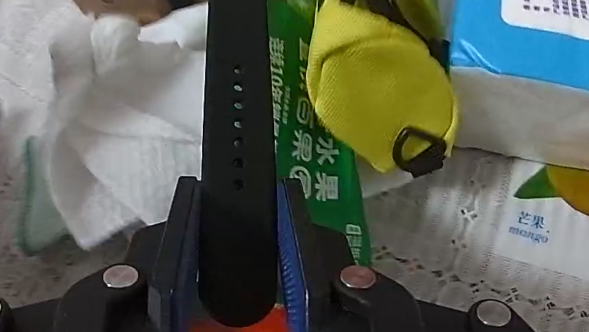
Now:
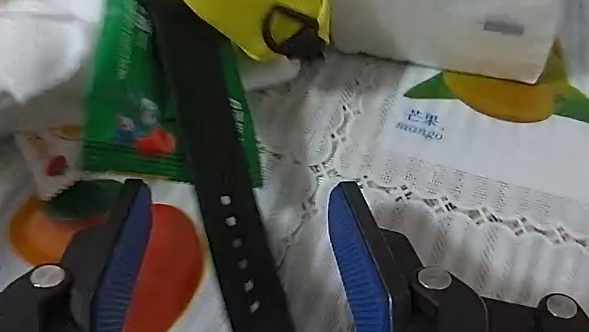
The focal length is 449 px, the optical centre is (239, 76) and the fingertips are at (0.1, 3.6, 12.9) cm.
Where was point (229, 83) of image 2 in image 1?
[349, 189]
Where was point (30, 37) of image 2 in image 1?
[166, 167]
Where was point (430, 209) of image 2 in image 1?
[534, 308]
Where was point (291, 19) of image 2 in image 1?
[421, 139]
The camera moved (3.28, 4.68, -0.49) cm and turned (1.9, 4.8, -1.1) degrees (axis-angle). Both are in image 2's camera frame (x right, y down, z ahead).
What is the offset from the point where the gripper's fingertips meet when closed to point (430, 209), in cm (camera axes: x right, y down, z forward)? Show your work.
In image 1: (534, 308)
Lens distortion: too large to triangulate
Estimated depth ≈ 13.0 cm
Right of the camera ≈ 6.1 cm
Down from the camera ≈ 4.2 cm
Offset = (right, down, depth) - fingertips = (6.1, 4.2, 13.0) - (0.1, 3.6, 12.9) = (6.0, 0.6, 0.1) cm
Would the fingertips close on that exact spot? no
